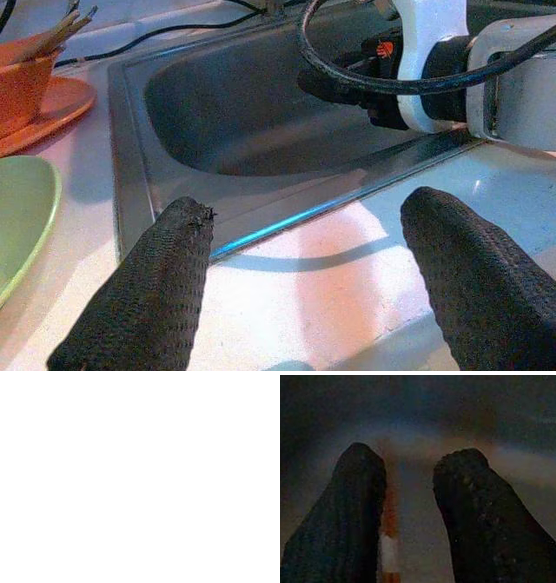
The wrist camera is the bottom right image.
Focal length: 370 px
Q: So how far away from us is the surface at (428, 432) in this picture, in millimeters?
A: 369 mm
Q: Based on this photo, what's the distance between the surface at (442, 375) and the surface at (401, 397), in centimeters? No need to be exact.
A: 5 cm
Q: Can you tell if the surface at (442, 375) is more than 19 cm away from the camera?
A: yes
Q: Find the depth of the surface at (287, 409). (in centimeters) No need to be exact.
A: 28 cm
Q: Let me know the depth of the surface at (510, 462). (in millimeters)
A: 370 mm
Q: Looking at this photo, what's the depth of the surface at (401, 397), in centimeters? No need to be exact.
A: 35 cm
